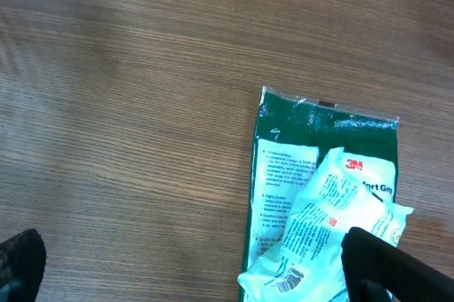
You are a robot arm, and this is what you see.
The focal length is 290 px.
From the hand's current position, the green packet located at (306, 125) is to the right.
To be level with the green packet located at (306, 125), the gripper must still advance 16.0 cm.
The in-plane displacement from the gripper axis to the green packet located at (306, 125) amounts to 9.6 cm right and 2.4 cm down.
